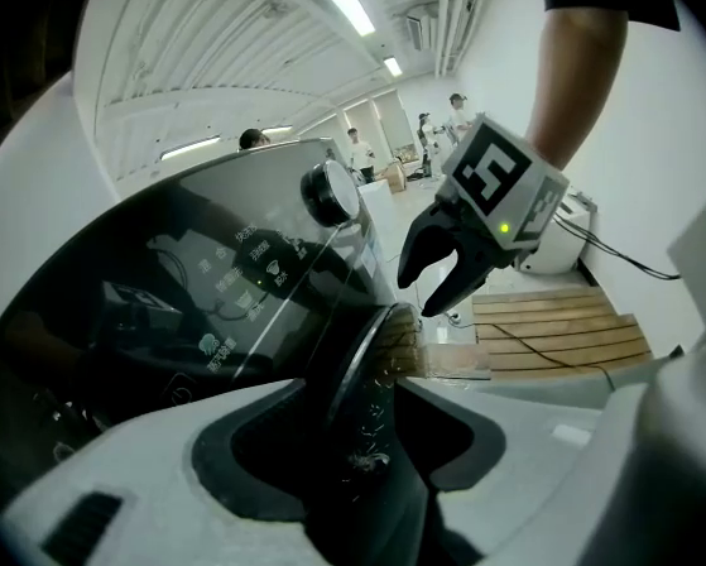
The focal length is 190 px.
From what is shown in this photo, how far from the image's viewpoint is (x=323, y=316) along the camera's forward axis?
0.15m

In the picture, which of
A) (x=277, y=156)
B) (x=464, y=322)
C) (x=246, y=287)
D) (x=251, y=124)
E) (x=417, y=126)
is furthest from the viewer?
(x=417, y=126)

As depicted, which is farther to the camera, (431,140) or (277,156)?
(431,140)

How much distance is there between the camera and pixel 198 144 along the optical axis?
99.27 inches

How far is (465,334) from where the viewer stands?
104.7cm

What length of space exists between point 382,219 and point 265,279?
3.09m

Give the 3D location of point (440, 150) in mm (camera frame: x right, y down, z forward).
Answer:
(2019, -3094, 3728)

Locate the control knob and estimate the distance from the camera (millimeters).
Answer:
(331, 193), 161 millimeters

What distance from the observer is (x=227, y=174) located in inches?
3.60

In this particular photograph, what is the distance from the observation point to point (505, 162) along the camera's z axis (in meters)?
0.10

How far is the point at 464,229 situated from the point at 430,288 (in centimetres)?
146.7

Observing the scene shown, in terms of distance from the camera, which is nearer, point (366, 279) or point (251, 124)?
point (366, 279)

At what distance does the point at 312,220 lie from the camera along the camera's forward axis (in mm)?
157

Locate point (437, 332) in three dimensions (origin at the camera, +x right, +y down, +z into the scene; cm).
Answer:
(55.2, 32.5, 116.0)

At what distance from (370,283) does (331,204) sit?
0.11m

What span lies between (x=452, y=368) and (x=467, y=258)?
0.75 meters

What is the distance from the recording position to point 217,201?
3.37 inches

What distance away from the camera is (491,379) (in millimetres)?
629
